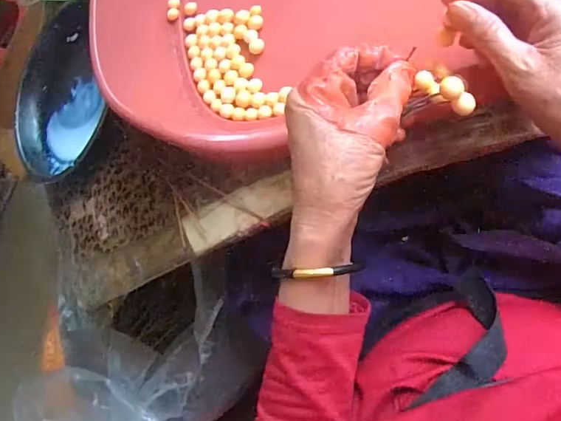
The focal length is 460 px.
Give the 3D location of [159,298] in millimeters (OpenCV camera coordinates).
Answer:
(-224, 143, 791)

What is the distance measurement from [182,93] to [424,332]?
29.4 centimetres

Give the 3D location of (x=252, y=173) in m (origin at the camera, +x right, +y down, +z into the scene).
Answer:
(-0.025, -0.032, 0.399)

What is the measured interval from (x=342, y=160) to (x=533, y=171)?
0.202m

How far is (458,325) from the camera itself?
31.1 centimetres

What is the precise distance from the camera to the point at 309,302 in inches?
11.44

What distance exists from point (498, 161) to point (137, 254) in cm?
36.4

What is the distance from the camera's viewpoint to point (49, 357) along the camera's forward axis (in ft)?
3.354

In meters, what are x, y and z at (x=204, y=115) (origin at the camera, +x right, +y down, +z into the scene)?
(-0.072, -0.084, 0.398)

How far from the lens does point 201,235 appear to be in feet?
1.377

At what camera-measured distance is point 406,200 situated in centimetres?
42.7

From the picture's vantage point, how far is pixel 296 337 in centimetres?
29.4

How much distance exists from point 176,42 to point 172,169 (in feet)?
0.397

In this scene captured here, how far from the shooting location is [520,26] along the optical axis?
0.798 feet

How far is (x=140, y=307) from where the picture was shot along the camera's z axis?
779 millimetres

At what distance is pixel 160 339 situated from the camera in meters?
0.761
